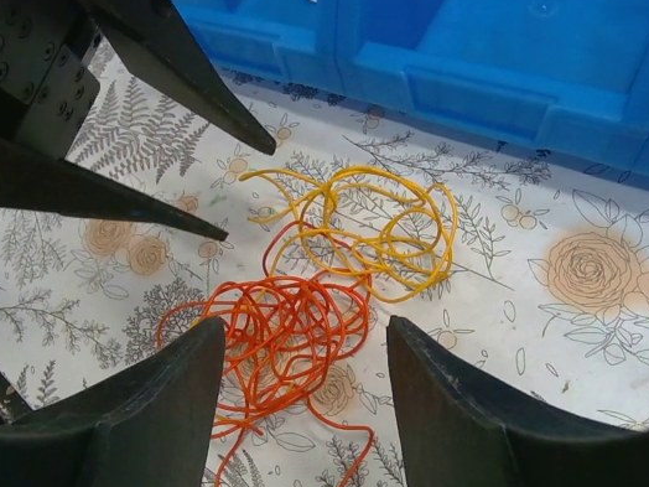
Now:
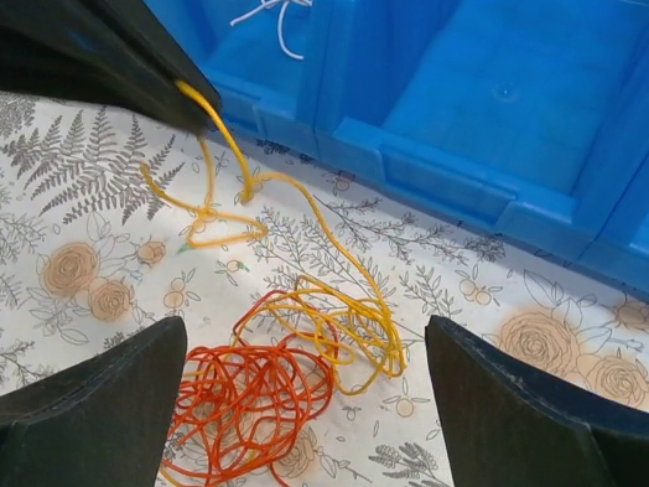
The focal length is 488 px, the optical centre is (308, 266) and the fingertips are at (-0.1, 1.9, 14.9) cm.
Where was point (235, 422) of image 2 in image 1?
[271, 362]
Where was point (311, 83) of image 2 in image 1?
[328, 11]
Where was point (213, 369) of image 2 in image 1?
[247, 310]
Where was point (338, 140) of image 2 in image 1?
[360, 67]
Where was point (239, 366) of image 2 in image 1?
[273, 307]
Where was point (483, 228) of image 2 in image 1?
[523, 146]
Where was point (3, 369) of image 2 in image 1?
[52, 327]
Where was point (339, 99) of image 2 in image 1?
[359, 24]
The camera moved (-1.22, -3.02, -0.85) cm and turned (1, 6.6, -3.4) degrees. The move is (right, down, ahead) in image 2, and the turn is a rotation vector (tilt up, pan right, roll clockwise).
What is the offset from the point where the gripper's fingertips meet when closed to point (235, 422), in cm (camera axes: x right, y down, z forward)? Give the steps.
Match in image 1: (271, 362)
Lens distortion: small
With the camera's turn undone = (271, 362) rotated by (-1, -6.6, 3.4) degrees = (207, 368)
Disparity in y = 368 − 422 = -54 px
Pixels from centre = 368 − 266 = 102 px
Depth = (focal length × move down − pixels from centre × move ahead) / disparity = (488 × (-3.02) − 102 × (-0.85)) / (-54) = (-1473.76 − (-86.7)) / (-54) = -1387.06 / (-54) = 25.7 cm
Right of the camera = (x − centre x) × depth / focal length = (235 − 308) × 25.7 / 488 = -3.8 cm
Down from the camera = (y − centre y) × depth / focal length = (422 − 266) × 25.7 / 488 = 8.2 cm
Offset = (right, down, depth) − fingertips = (-3.8, 8.2, 25.7) − (-0.1, 1.9, 14.9) = (-3.7, 6.3, 10.8) cm
Between the fingers? no
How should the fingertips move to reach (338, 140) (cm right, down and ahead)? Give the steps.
Match in image 1: (360, 67)
Lens distortion: small
With the camera's turn undone = (360, 67) rotated by (-1, -6.6, 3.4) degrees = (315, 80)
Disparity in y = 80 − 140 = -60 px
Pixels from centre = 80 − 266 = -186 px
Depth = (focal length × move down − pixels from centre × move ahead) / disparity = (488 × (-3.02) − (-186) × (-0.85)) / (-60) = (-1473.76 − 158.1) / (-60) = -1631.86 / (-60) = 27.2 cm
Right of the camera = (x − centre x) × depth / focal length = (338 − 308) × 27.2 / 488 = 1.7 cm
Down from the camera = (y − centre y) × depth / focal length = (140 − 266) × 27.2 / 488 = -7.0 cm
Offset = (right, down, depth) − fingertips = (1.7, -7.0, 27.2) − (-0.1, 1.9, 14.9) = (1.8, -8.9, 12.3) cm
Between the fingers? no
